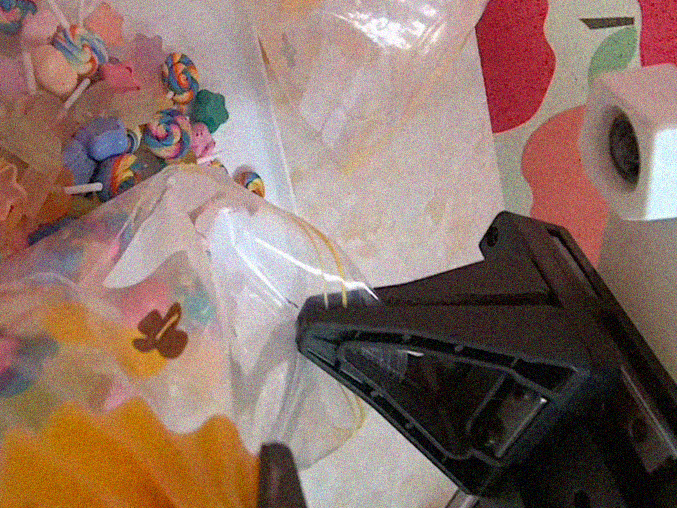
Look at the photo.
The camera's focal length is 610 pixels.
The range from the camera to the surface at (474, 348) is 0.208 m.
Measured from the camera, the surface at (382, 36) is 0.391 m away.
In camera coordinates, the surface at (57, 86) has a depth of 0.239 m.
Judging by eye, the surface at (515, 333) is 0.211 m from the camera.
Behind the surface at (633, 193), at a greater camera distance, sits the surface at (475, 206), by 0.470 m.
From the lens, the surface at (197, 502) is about 0.084 m away.
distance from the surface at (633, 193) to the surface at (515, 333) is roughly 0.054 m
